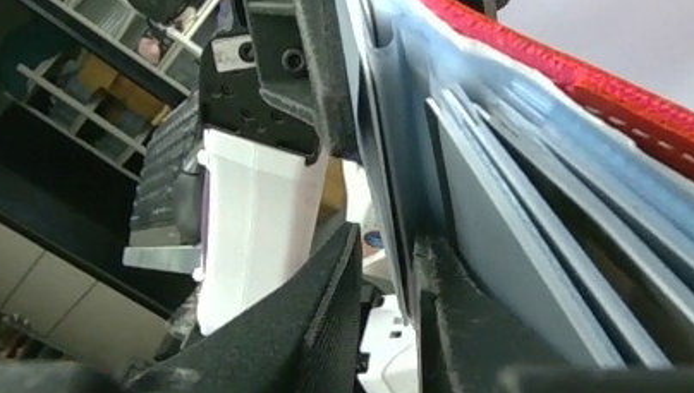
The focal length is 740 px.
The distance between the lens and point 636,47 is 637 millimeters.
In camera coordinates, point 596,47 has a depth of 652 millimeters.
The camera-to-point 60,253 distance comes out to 3927 millimeters.
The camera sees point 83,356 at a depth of 4301 millimeters.
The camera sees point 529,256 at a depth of 95 millimeters.
